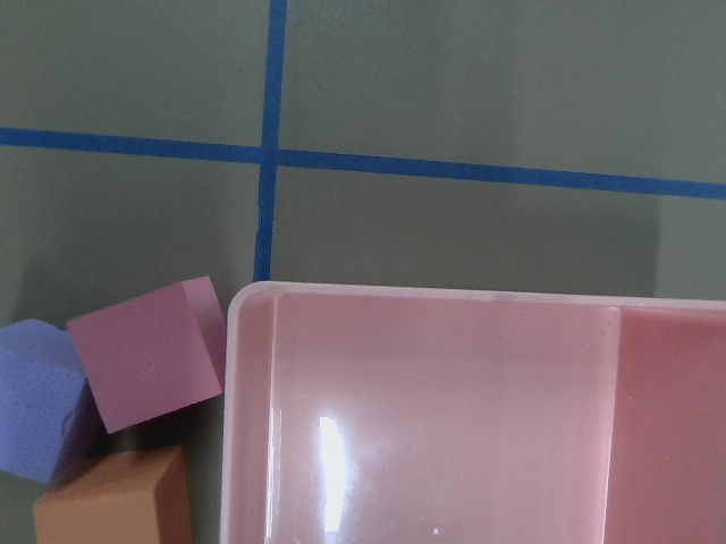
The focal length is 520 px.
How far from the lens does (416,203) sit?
0.331 metres

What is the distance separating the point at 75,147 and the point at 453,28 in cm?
24.1

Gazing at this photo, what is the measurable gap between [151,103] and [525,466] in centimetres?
32.9

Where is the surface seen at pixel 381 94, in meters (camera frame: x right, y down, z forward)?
(0.011, -0.109, 0.325)

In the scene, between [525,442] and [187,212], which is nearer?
[187,212]

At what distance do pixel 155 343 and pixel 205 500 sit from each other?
5.06 inches

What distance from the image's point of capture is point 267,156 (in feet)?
1.055

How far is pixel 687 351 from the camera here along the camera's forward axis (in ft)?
0.964

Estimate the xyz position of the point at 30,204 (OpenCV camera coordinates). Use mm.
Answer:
(-199, -39, 311)

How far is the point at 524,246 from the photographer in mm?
339

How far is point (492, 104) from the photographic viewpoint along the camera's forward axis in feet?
1.087

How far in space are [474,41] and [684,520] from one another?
1.007ft

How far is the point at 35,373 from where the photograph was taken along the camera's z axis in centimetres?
25.9

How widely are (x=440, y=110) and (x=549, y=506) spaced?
0.268m

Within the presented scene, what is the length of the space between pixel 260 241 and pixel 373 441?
14.6 centimetres

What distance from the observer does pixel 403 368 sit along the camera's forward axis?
33.3cm

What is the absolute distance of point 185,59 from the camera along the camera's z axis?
12.36 inches

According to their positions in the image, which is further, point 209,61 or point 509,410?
point 509,410

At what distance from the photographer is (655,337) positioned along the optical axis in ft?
1.039

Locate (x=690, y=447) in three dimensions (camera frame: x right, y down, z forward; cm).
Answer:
(18.2, 9.9, 29.0)
